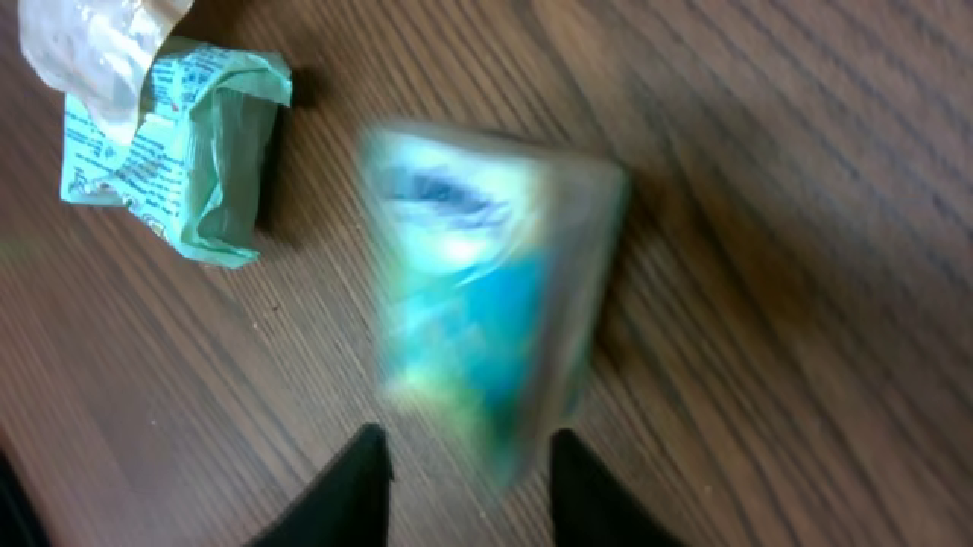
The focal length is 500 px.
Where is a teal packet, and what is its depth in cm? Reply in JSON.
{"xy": [184, 175], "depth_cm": 14.4}
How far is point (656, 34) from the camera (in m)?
0.129
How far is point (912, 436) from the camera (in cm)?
11.9
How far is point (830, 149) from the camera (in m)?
0.118
